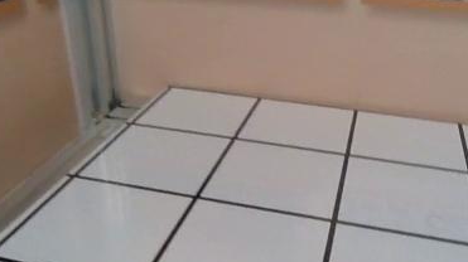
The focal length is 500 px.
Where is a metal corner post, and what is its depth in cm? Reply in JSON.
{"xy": [83, 10], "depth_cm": 49.0}
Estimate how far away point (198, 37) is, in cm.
50.7
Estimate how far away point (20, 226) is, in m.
0.329
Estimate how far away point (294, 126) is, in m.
0.467
